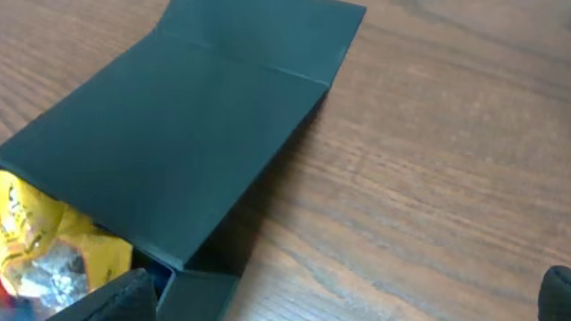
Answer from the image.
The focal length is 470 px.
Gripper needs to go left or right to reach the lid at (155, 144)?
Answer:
Left
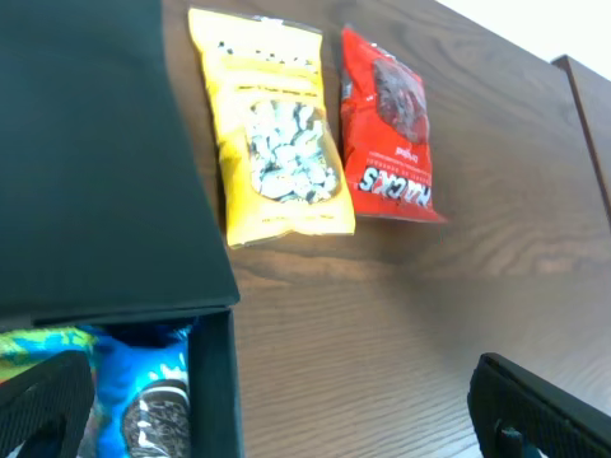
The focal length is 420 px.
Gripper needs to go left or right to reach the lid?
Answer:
Left
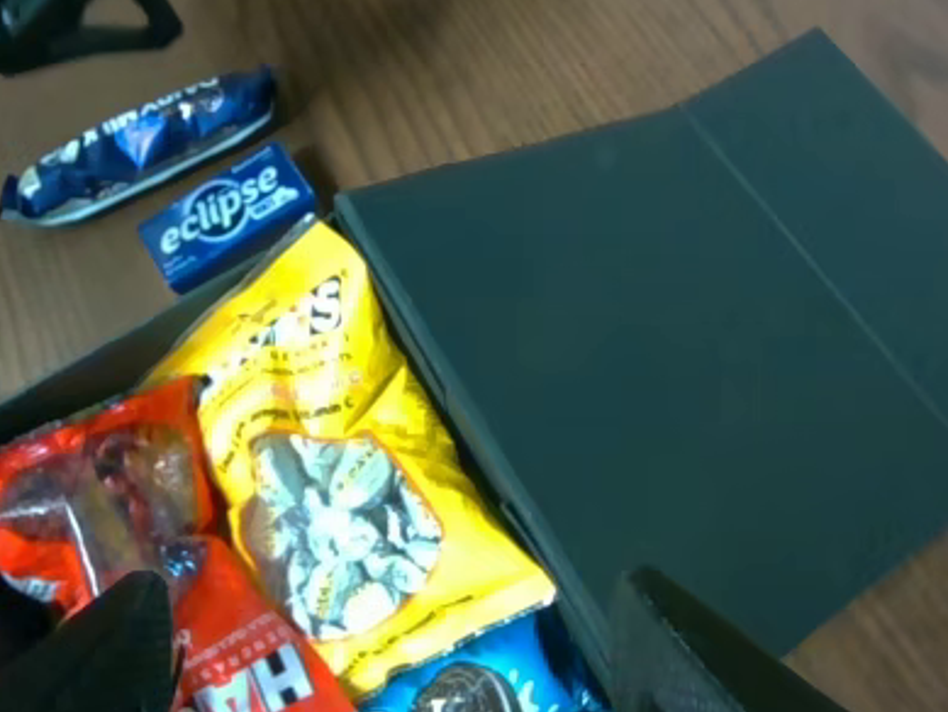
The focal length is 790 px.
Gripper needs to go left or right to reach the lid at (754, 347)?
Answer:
Right
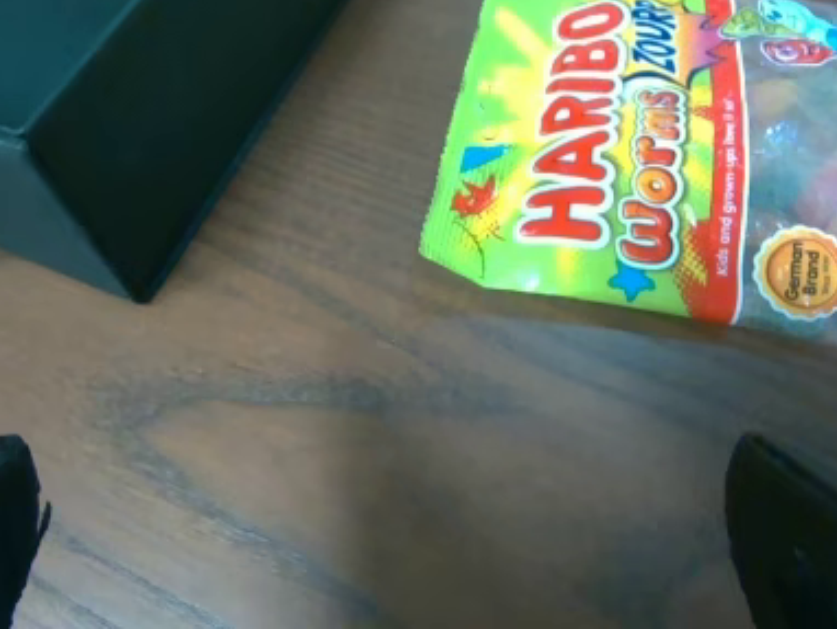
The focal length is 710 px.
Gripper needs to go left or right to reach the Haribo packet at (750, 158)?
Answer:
Right
